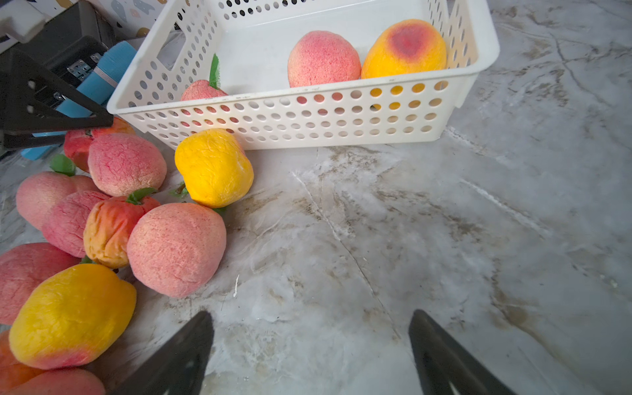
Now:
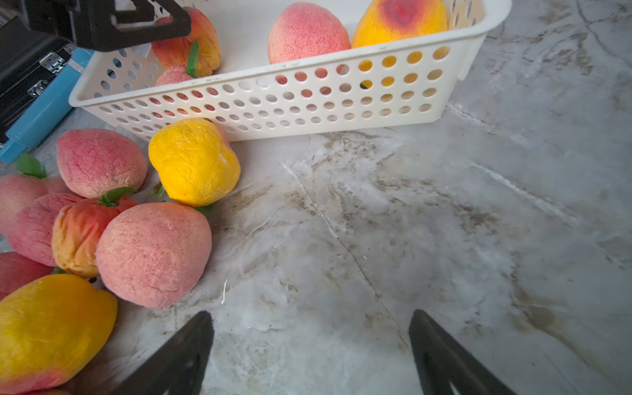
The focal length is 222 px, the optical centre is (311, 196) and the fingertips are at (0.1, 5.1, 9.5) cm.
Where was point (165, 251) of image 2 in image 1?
[189, 246]
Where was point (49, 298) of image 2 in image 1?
[83, 283]
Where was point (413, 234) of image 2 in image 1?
[408, 240]
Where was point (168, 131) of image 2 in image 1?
[193, 140]
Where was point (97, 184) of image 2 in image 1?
[124, 184]
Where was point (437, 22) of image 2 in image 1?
[438, 54]
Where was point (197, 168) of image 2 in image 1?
[219, 173]
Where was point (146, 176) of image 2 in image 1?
[165, 178]
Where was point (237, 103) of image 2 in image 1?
[259, 117]
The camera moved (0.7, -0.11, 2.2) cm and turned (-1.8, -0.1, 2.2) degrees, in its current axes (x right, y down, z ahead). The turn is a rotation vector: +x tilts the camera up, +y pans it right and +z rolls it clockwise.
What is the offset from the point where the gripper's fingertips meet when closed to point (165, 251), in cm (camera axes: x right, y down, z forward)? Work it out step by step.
Match in image 1: (189, 246)
Lens distortion: small
With the camera's turn undone = (189, 246) rotated by (1.8, 0.1, -2.2) degrees = (192, 243)
Shift in x = 192 - 165 = 27 px
Pixels from centre = 192 - 311 = -119 px
Depth = (focal length * move right - pixels from centre * move ahead) / shift = (222 * 0.7 - (-119) * 2.2) / 27 = (155.4 - (-261.8)) / 27 = 417.2 / 27 = 15.5 cm
Right of the camera ≈ -10.3 cm
Down from the camera ≈ 3.6 cm
From the fingertips = (right, down, depth) - fingertips = (-10.3, 3.6, 15.5) - (0.1, 5.1, 9.5) = (-10.4, -1.5, 6.0) cm
Between the fingers? no
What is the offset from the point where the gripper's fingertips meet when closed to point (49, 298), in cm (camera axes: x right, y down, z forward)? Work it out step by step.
Match in image 1: (83, 283)
Lens distortion: small
With the camera's turn undone = (83, 283) rotated by (1.8, 0.1, -2.2) degrees = (90, 283)
Shift in x = 90 - 49 = 41 px
Pixels from centre = 90 - 311 = -221 px
Depth = (focal length * move right - pixels from centre * move ahead) / shift = (222 * 0.7 - (-221) * 2.2) / 41 = (155.4 - (-486.2)) / 41 = 641.6 / 41 = 15.6 cm
Right of the camera ≈ -18.4 cm
Down from the camera ≈ 6.7 cm
From the fingertips = (right, down, depth) - fingertips = (-18.4, 6.7, 15.6) - (0.1, 5.1, 9.5) = (-18.5, 1.6, 6.1) cm
Between the fingers? no
